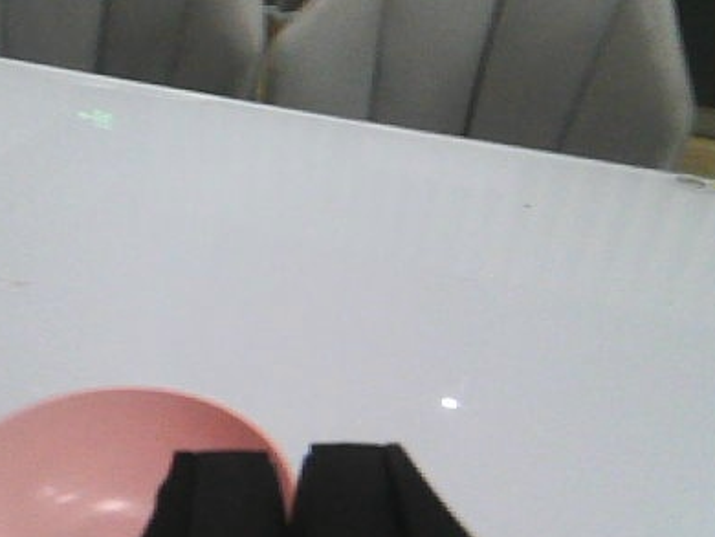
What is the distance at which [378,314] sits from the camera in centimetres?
57.8

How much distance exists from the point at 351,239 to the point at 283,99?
45.8 cm

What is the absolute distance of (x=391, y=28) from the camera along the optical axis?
1.117 metres

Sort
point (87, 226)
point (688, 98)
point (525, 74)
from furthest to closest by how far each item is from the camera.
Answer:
point (525, 74)
point (688, 98)
point (87, 226)

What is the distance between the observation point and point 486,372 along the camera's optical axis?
1.765ft

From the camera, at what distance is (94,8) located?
3.879ft

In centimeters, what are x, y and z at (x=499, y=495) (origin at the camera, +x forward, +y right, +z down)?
(44.6, 6.8, 11.0)

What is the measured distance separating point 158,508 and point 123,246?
531 mm

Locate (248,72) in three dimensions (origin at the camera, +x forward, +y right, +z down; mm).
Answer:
(1067, -130, -233)

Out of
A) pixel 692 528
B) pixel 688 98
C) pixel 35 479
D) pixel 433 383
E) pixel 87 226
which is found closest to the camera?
pixel 35 479

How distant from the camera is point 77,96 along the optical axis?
0.850 m

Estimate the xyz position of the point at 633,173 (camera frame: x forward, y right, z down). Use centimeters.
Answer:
(84.5, 24.6, -8.6)

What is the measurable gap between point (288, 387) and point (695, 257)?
368mm

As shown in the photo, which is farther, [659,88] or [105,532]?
[659,88]

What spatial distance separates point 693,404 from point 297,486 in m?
0.480

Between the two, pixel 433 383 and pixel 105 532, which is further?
pixel 433 383

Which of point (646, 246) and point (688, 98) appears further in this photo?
point (688, 98)

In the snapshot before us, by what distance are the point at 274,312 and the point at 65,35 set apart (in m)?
0.786

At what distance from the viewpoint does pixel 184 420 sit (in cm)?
39.0

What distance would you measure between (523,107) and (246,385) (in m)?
0.727

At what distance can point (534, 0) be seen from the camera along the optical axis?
1.102 m

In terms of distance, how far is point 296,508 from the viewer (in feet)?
0.333

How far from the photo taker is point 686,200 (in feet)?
2.637
